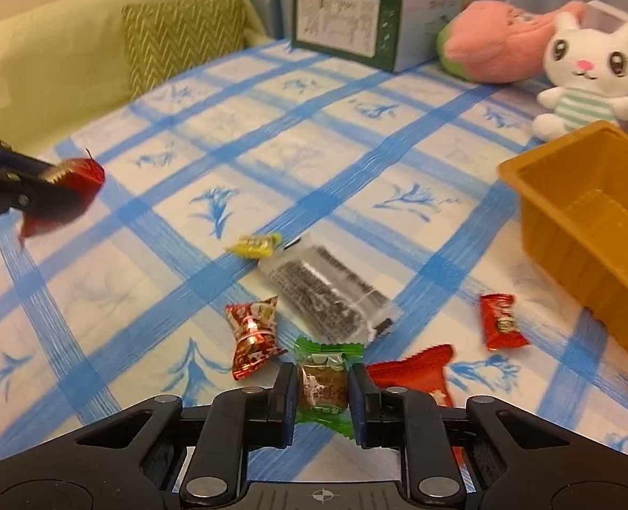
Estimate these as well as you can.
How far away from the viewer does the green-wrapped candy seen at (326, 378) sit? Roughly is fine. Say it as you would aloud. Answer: fourteen centimetres
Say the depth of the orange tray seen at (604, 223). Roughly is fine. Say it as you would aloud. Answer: thirty centimetres
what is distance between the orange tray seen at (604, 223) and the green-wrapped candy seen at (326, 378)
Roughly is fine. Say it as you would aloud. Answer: thirty-two centimetres
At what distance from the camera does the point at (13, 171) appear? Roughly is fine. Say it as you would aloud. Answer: fifteen centimetres
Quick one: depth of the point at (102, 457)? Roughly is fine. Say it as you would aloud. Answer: six centimetres
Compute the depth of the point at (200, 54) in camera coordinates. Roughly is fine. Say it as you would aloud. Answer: one hundred thirteen centimetres
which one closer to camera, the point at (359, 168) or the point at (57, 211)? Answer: the point at (57, 211)
